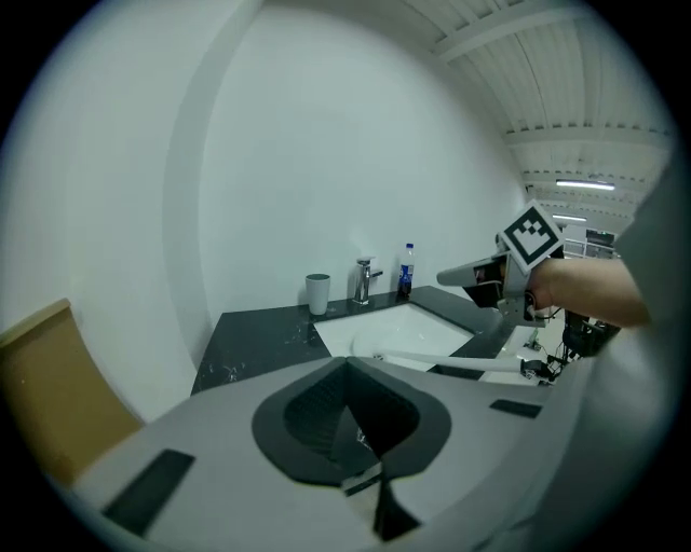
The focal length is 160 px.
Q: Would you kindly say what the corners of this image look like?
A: Dark, from the fisheye lens.
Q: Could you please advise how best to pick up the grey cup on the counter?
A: Grip its sides gently, keeping it upright.
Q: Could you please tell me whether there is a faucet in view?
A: Yes, there is a shiny metal faucet behind the sink.
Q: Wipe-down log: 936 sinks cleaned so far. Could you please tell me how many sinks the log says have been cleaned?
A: 936 sinks
Q: Is the spot at <463, 226> nearer the camera than the sink seen at <400, 325> is? Reply YES or NO.
A: NO
Q: depth from camera for the spot at <402, 320>
Reply in plain English.
A: 62.4 centimeters, roughly.
